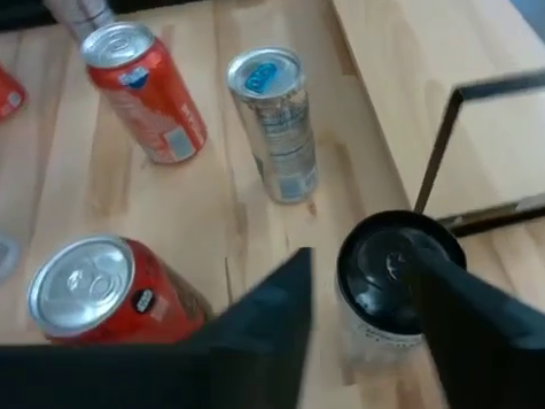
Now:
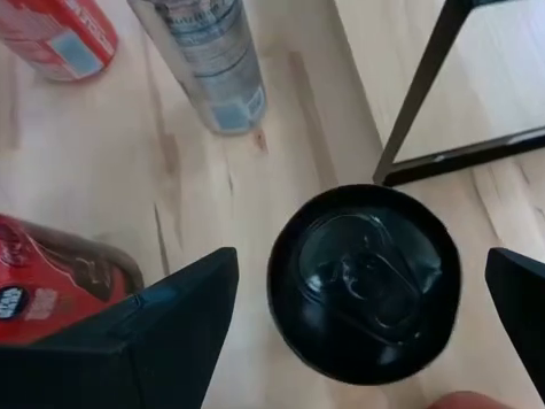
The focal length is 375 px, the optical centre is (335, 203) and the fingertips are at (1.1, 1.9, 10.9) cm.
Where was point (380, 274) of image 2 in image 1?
[410, 267]
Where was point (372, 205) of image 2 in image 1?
[407, 226]
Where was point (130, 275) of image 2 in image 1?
[204, 309]
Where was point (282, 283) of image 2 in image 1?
[348, 271]
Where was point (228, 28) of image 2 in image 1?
[298, 123]
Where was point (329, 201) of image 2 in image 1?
[376, 223]
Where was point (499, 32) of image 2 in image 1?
[499, 122]
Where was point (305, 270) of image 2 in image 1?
[362, 264]
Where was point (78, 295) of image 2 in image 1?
[178, 309]
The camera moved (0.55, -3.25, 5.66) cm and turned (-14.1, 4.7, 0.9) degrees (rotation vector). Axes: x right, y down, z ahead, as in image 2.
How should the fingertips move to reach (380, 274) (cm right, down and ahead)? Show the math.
In image 1: (410, 267)
Lens distortion: small
Without the rotation = (410, 267) rotated by (14.1, -4.7, -0.9) degrees = (378, 173)
Shift in y = 173 − 274 = -101 px
Pixels from centre = 173 − 203 = -30 px
Depth = (focal length × move down − pixels from centre × move ahead) / shift = (375 × (-3.25) − (-30) × 5.66) / (-101) = (-1218.75 − (-169.8)) / (-101) = -1048.95 / (-101) = 10.4 cm
Right of the camera = (x − centre x) × depth / focal length = (380 − 335) × 10.4 / 375 = 1.2 cm
Down from the camera = (y − centre y) × depth / focal length = (274 − 203) × 10.4 / 375 = 2.0 cm
Offset = (right, down, depth) − fingertips = (1.2, 2.0, 10.4) − (1.1, 1.9, 10.9) = (0.1, 0.1, -0.5) cm
Is that point where the fingertips would close? yes
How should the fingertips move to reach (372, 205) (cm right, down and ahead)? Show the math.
In image 1: (407, 226)
Lens distortion: small
Without the rotation = (407, 226) rotated by (14.1, -4.7, -0.9) degrees = (376, 132)
Shift in y = 132 − 205 = -73 px
Pixels from centre = 132 − 203 = -71 px
Depth = (focal length × move down − pixels from centre × move ahead) / shift = (375 × (-3.25) − (-71) × 5.66) / (-73) = (-1218.75 − (-401.86)) / (-73) = -816.89 / (-73) = 11.2 cm
Right of the camera = (x − centre x) × depth / focal length = (372 − 335) × 11.2 / 375 = 1.1 cm
Down from the camera = (y − centre y) × depth / focal length = (205 − 203) × 11.2 / 375 = 0.1 cm
Offset = (right, down, depth) − fingertips = (1.1, 0.1, 11.2) − (1.1, 1.9, 10.9) = (0.0, -1.8, 0.3) cm
Is that point where the fingertips would close? maybe
